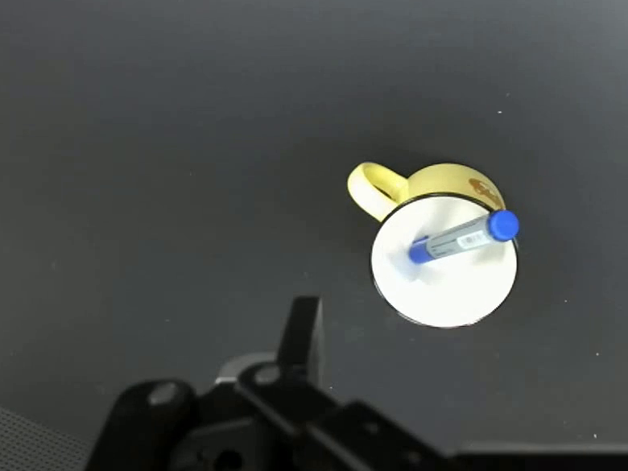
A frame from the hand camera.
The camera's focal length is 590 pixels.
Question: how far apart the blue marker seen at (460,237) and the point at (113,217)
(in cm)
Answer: 30.8 centimetres

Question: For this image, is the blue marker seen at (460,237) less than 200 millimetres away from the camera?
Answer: nope

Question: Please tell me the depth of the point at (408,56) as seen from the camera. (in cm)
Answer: 41.0 centimetres

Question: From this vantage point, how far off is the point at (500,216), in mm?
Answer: 323 millimetres

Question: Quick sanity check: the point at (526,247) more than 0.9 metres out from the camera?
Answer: nope

